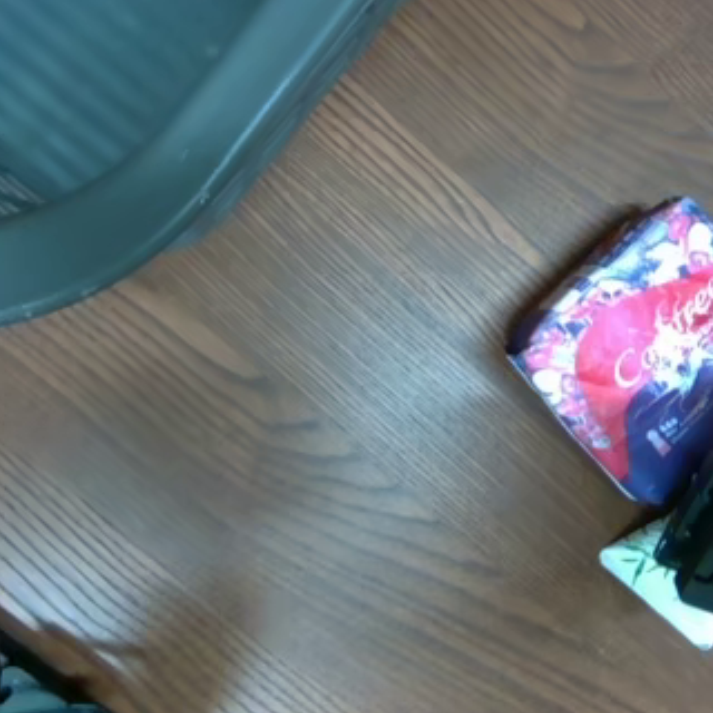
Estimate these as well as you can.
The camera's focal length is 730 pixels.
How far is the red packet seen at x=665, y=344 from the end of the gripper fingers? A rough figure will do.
0.33 m
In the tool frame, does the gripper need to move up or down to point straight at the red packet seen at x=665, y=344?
down
